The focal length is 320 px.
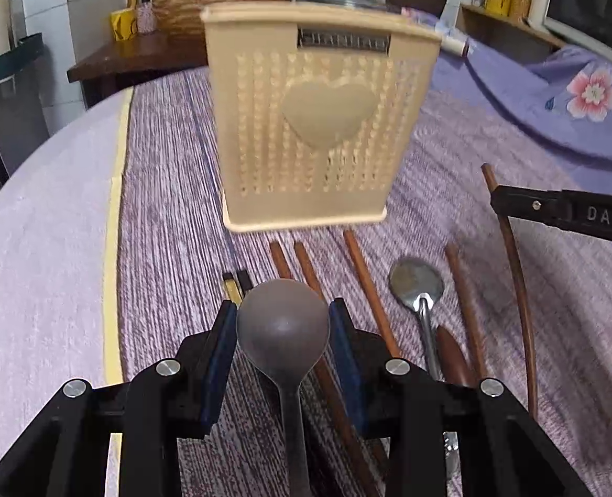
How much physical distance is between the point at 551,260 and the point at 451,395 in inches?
10.53

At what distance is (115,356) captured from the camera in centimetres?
16.0

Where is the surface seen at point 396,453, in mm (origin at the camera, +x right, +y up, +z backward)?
(20, -44, -56)

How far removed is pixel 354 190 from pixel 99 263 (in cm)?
19.7

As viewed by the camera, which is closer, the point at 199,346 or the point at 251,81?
the point at 199,346

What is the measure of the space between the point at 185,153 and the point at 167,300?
17.5 cm

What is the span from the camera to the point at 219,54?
137mm

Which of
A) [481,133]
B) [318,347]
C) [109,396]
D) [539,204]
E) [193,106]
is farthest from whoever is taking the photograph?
[481,133]

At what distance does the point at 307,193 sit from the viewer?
225 mm

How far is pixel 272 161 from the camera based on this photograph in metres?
0.199

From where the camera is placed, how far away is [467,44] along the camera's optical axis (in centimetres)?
58.6

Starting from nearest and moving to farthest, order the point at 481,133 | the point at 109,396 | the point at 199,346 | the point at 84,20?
the point at 109,396 → the point at 199,346 → the point at 481,133 → the point at 84,20

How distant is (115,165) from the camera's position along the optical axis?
0.916 ft

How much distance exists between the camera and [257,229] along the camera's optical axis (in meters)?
0.238

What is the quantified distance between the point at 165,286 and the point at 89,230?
0.312 feet

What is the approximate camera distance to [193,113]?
361mm

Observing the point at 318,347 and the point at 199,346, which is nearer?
the point at 199,346

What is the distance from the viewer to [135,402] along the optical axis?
0.201 feet

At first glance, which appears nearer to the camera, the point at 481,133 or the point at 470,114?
the point at 481,133

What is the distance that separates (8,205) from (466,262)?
44.4 cm

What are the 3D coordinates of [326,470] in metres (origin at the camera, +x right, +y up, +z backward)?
(0.012, -0.114, -0.135)

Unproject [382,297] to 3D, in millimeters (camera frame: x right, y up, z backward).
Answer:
(52, -33, -212)

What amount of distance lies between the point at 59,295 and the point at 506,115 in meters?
0.847
